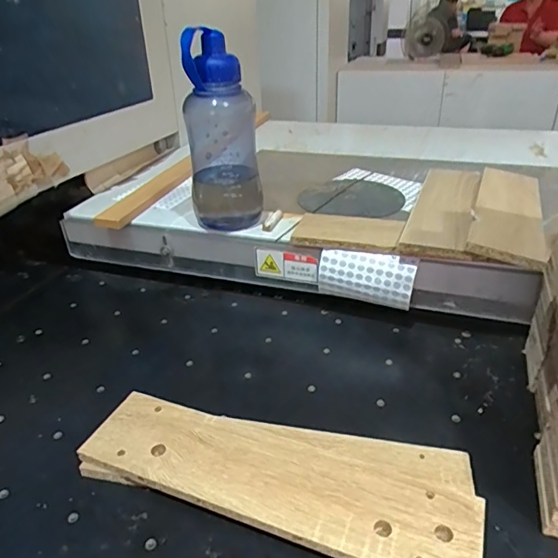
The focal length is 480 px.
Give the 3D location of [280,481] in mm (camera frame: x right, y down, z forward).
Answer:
(2, 187, 442)

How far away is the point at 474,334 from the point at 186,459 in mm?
425

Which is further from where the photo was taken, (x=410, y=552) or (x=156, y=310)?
(x=156, y=310)

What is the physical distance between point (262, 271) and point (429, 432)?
33.8 cm

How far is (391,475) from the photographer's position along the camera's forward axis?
447mm

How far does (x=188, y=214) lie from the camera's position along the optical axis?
81.7 centimetres

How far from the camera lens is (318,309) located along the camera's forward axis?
2.406ft

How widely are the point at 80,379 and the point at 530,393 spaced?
55.7 cm

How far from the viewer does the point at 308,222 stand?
72.7 centimetres

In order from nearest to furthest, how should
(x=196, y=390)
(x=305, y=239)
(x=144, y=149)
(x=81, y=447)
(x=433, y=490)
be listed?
(x=433, y=490), (x=81, y=447), (x=196, y=390), (x=305, y=239), (x=144, y=149)

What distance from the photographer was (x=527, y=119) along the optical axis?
215.2cm

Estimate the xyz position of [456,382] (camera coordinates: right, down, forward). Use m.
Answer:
(0.215, 0.125, 0.579)

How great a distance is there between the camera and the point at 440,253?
601 millimetres

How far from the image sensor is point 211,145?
2.572 ft

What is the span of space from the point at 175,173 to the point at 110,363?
449 mm

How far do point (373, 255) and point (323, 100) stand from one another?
6.774 ft

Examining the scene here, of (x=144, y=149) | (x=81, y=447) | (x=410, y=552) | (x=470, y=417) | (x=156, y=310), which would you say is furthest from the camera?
(x=144, y=149)

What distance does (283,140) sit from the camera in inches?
46.34

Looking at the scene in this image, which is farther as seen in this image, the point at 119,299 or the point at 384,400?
the point at 119,299

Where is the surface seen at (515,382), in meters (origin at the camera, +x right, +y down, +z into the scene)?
(0.286, 0.125, 0.578)

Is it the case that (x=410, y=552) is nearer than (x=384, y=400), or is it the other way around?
(x=410, y=552)

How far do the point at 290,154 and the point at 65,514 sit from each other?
0.850 metres

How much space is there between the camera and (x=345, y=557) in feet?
1.251
